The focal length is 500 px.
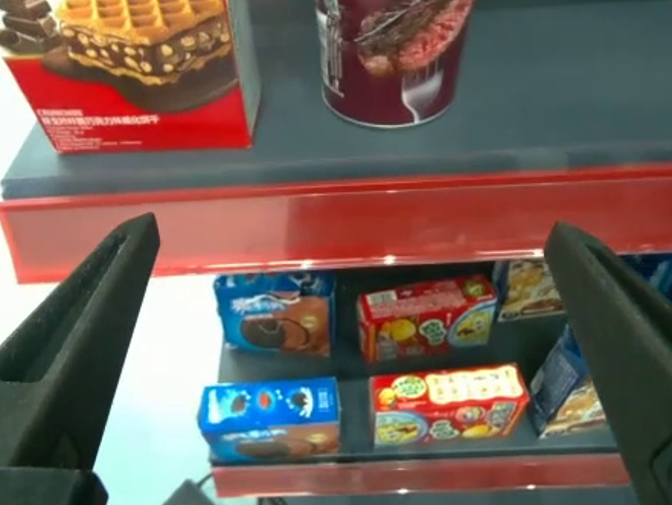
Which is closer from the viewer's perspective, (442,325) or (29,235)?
(29,235)

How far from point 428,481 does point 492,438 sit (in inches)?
3.39

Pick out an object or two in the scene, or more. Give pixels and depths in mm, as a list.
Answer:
- wafer box (130, 60): 201 mm
- maroon can (396, 54): 216 mm

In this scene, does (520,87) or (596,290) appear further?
(520,87)

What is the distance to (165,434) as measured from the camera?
1110 millimetres

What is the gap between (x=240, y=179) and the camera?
0.743 ft

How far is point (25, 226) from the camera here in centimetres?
22.3

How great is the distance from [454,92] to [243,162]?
11.3 cm

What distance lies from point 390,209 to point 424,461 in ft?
1.35

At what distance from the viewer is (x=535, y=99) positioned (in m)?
0.25

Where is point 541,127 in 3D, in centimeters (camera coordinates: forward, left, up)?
(23.5, -9.5, 5.8)

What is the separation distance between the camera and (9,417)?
0.07 m

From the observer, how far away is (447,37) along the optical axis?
0.712 feet

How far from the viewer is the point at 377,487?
22.00 inches

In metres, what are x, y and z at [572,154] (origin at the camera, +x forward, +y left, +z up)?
(0.224, -0.104, 0.043)

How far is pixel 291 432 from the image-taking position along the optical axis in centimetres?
49.6

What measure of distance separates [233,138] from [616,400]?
186 mm

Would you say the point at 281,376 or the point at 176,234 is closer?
the point at 176,234
